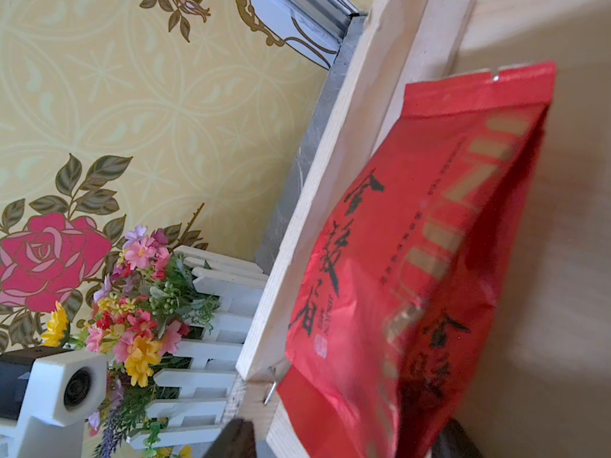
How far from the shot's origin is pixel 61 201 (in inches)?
20.18

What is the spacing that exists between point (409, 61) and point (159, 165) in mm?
482

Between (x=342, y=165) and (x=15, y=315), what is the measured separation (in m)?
0.55

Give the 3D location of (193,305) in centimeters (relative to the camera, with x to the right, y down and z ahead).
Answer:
(-11.6, 7.4, 43.6)

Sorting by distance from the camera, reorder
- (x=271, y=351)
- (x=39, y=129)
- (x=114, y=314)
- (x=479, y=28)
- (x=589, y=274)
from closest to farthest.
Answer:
(x=589, y=274), (x=479, y=28), (x=271, y=351), (x=114, y=314), (x=39, y=129)

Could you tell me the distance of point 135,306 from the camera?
432 millimetres

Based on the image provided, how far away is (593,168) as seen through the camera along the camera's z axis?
0.284 ft

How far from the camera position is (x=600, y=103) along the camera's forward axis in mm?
88

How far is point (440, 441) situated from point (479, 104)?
69 millimetres

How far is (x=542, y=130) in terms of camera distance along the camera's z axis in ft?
0.24

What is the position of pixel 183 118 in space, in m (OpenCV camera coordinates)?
(-0.164, -0.143, 0.556)

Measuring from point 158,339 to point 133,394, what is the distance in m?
0.08

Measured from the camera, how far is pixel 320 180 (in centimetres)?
14.2

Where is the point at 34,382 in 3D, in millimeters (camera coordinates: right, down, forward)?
(-141, 75, 224)

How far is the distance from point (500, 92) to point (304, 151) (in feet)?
1.58

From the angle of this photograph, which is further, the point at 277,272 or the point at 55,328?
the point at 55,328

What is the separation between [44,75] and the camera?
0.46 metres

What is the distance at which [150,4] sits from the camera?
1.618ft

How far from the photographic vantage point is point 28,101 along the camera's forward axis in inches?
18.22

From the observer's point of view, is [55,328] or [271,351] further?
[55,328]

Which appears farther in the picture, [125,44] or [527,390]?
[125,44]

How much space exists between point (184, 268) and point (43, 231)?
197 mm

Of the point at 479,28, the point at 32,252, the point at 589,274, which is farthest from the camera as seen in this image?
the point at 32,252
